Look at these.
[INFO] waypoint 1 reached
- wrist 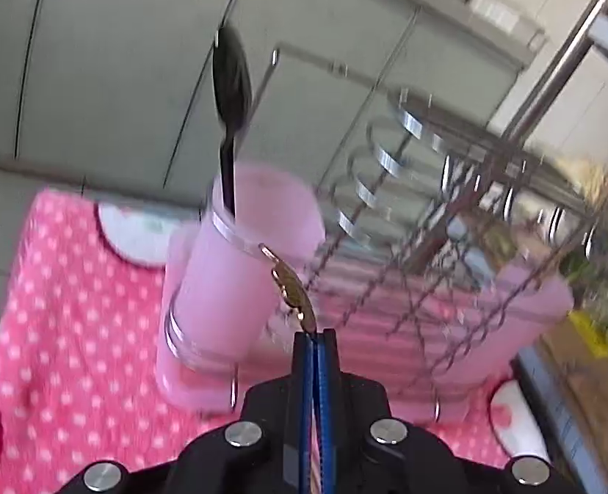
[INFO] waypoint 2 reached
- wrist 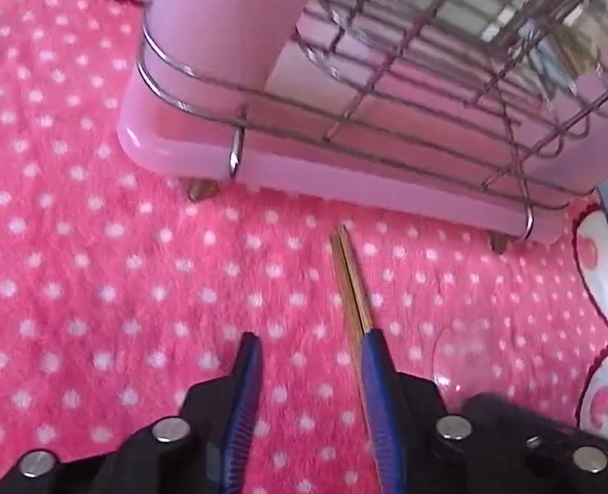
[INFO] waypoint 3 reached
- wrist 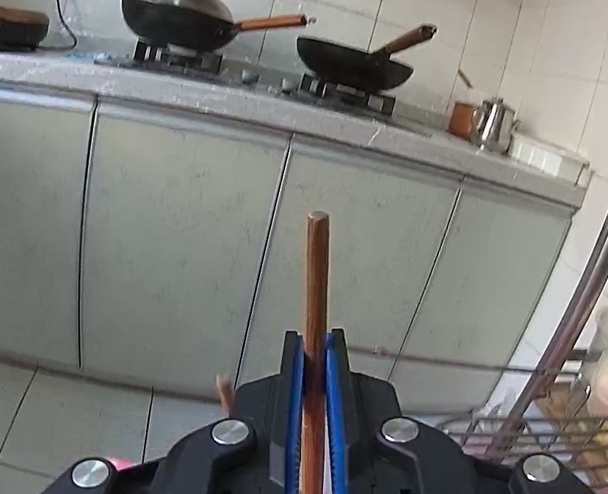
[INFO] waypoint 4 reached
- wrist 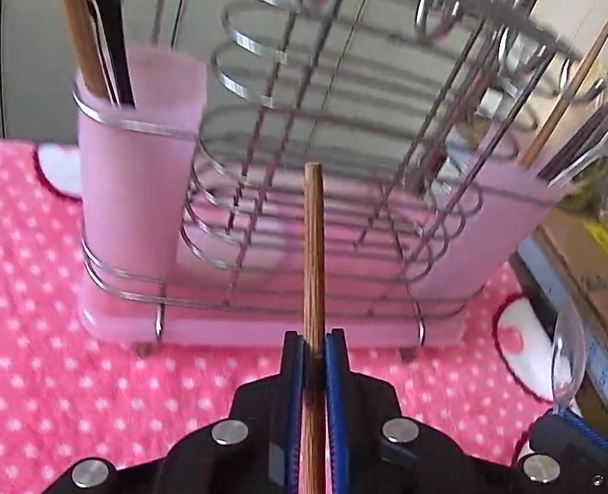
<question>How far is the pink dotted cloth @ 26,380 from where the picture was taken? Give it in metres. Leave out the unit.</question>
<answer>0.224</answer>
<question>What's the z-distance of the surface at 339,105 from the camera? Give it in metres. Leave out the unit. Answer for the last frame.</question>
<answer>1.125</answer>
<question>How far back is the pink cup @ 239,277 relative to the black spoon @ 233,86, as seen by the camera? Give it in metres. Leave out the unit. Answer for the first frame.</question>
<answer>0.039</answer>
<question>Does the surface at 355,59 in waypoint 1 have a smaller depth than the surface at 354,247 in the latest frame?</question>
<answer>no</answer>
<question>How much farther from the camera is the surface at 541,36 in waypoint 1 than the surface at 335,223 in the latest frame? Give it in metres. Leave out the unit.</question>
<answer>0.682</answer>
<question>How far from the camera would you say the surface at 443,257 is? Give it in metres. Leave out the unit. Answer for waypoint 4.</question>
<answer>0.279</answer>
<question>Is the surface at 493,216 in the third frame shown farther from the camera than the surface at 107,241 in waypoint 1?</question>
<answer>yes</answer>
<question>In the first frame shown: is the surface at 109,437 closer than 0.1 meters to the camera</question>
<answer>no</answer>
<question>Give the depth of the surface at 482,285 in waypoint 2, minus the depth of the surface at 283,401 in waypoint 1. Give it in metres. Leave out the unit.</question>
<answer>0.159</answer>
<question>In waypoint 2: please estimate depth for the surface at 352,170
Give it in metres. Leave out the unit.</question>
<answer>0.203</answer>
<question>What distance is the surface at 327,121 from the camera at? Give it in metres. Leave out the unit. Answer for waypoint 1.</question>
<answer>1.083</answer>
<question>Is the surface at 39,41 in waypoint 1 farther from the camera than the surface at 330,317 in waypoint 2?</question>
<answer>yes</answer>
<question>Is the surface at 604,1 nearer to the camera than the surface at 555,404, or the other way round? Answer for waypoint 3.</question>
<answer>surface at 555,404</answer>
